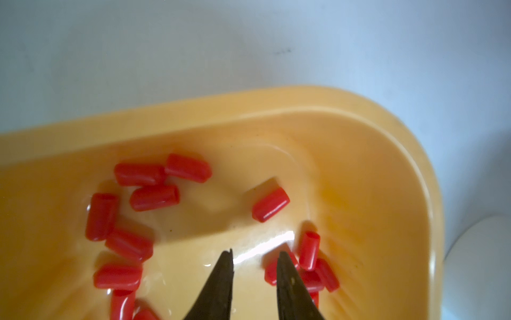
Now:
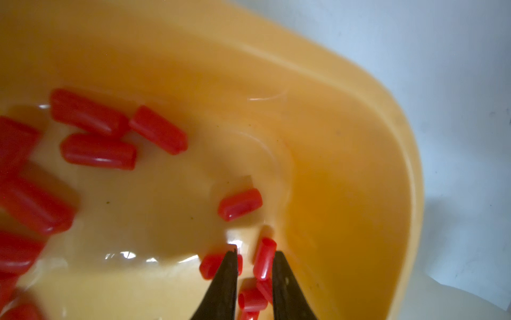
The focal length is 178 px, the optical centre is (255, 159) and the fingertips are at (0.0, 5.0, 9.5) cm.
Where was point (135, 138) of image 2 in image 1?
[172, 179]
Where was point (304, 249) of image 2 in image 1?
[343, 232]
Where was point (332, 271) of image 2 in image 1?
[371, 249]
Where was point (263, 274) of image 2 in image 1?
[310, 265]
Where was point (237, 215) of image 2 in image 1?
[270, 215]
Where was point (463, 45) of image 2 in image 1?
out of view
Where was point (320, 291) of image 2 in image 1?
[367, 269]
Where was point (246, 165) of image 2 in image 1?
[267, 170]
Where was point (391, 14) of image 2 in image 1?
out of view
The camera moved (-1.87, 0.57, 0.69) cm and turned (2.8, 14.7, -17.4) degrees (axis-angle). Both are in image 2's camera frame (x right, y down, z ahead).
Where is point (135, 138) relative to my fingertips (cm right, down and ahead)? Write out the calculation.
Match in image 1: (172, 179)
Lens distortion: small
With the camera's turn undone = (172, 179) rotated by (-2.8, -14.7, 17.4) degrees = (103, 154)
Shift in x = 103 - 135 = -32 px
Pixels from centre = 103 - 255 = -152 px
Depth = (focal length * move right - pixels from centre * move ahead) / shift = (178 * (-1.87) - (-152) * 0.69) / (-32) = (-332.86 - (-104.88)) / (-32) = -227.98 / (-32) = 7.1 cm
Right of the camera = (x - centre x) * depth / focal length = (135 - 255) * 7.1 / 178 = -4.8 cm
Down from the camera = (y - centre y) * depth / focal length = (138 - 159) * 7.1 / 178 = -0.8 cm
Offset = (right, down, depth) - fingertips = (-4.8, -0.8, 7.1) - (0.0, 5.0, 9.5) = (-4.8, -5.8, -2.4) cm
Between the fingers? no
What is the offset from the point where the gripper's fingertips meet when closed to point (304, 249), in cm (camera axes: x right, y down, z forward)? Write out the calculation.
Match in image 1: (343, 232)
Lens distortion: small
With the camera's turn undone = (343, 232) rotated by (-2.8, -14.7, 17.4) degrees = (269, 252)
Shift in x = 269 - 304 = -35 px
Pixels from centre = 269 - 255 = 14 px
Depth = (focal length * move right - pixels from centre * move ahead) / shift = (178 * (-1.87) - 14 * 0.69) / (-35) = (-332.86 - 9.66) / (-35) = -342.52 / (-35) = 9.8 cm
Right of the camera ~ 2.7 cm
Down from the camera ~ 4.6 cm
Offset = (right, down, depth) - fingertips = (2.7, 4.6, 9.8) - (0.0, 5.0, 9.5) = (2.7, -0.4, 0.3) cm
Between the fingers? maybe
